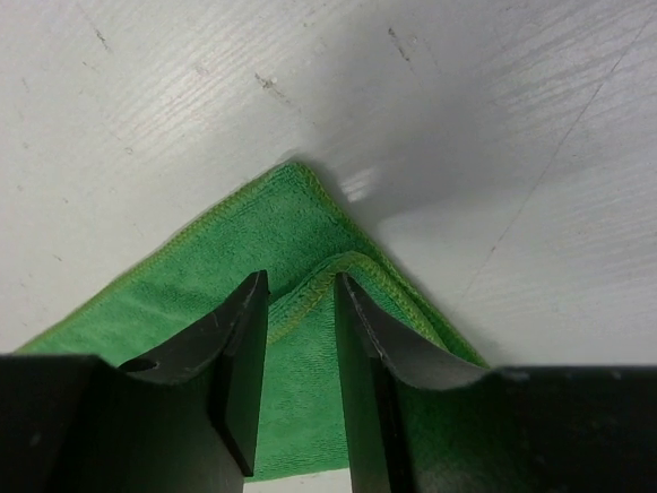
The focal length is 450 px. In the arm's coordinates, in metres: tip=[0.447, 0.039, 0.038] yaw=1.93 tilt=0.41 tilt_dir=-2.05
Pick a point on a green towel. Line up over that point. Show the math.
Green towel: at (281, 226)
Where the gripper would land: (321, 236)
Offset right in the picture ≈ -0.017 m
Offset up in the picture ≈ 0.001 m
Picture right, in the arm's axes = (cos(yaw), sin(yaw)) = (cos(1.93), sin(1.93)) = (-0.352, 0.936)
Picture up, in the arm's axes = (-sin(yaw), cos(yaw)) = (-0.936, -0.352)
Move = offset right · picture right + offset up · picture up = -0.017 · (-0.352, 0.936) + 0.001 · (-0.936, -0.352) = (0.005, -0.016) m
New position = tip + move = (0.447, 0.039) + (0.005, -0.016) = (0.452, 0.023) m
Distance to move = √(0.005² + (-0.016)²) = 0.017 m
Lined up before moving (within 0.02 m)? 0.017 < 0.02, so yes
